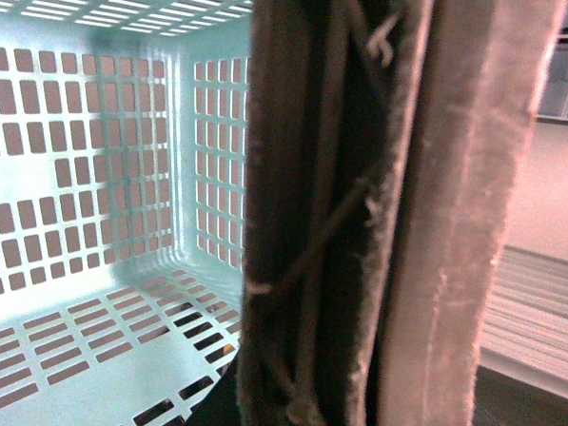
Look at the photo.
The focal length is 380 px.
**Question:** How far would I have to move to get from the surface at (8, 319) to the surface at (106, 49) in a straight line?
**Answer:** Measured in 3D, the distance from the surface at (8, 319) to the surface at (106, 49) is 21.3 cm.

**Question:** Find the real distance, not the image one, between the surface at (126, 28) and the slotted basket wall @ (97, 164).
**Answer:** Straight-line distance, the surface at (126, 28) to the slotted basket wall @ (97, 164): 10.3 cm.

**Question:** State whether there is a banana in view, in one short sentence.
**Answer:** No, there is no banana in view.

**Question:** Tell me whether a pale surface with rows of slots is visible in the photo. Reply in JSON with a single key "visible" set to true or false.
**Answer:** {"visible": true}

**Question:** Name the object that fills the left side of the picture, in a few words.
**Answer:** a pale plastic basket

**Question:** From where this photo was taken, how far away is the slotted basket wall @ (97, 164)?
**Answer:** The range from the camera to the slotted basket wall @ (97, 164) is 29.7 cm.

